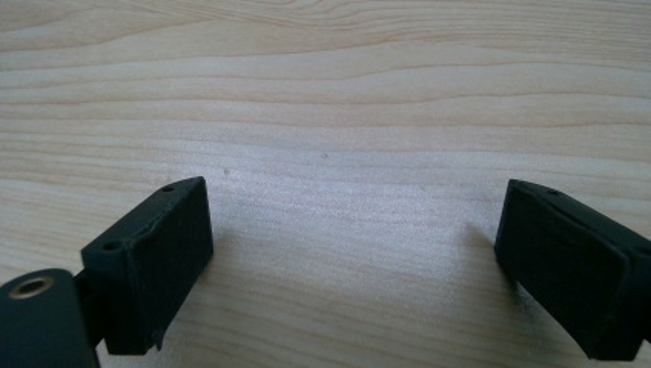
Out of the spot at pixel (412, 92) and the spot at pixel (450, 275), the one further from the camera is the spot at pixel (412, 92).
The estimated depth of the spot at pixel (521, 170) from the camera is 4.4 inches.
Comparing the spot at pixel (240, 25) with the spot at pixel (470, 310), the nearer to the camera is the spot at pixel (470, 310).
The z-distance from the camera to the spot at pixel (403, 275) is 3.8 inches.
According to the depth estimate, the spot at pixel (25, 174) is 4.3 inches from the camera.
